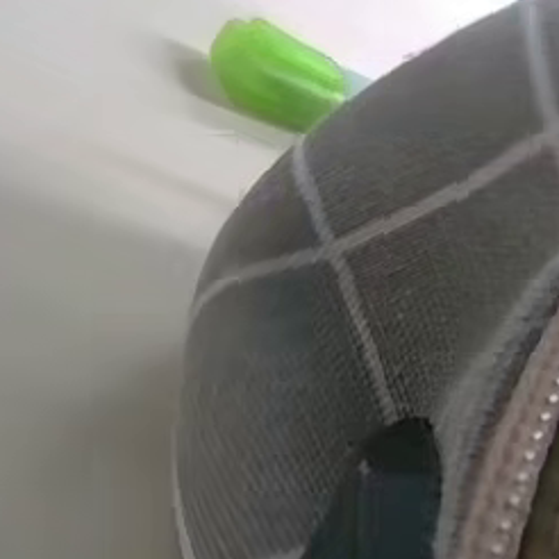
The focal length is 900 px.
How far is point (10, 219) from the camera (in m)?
0.171
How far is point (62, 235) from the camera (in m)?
0.178
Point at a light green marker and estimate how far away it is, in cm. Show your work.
Pixel: (278, 67)
Endpoints: (255, 116), (300, 39)
Span in the image = sqrt((300 - 255)^2 + (116 - 39)^2) = 89 px
Real span: about 2.7 cm
Distance from the camera = focal length * real span / span in the image = 900 * 2.7 / 89 = 27.3 cm
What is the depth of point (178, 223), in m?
0.206
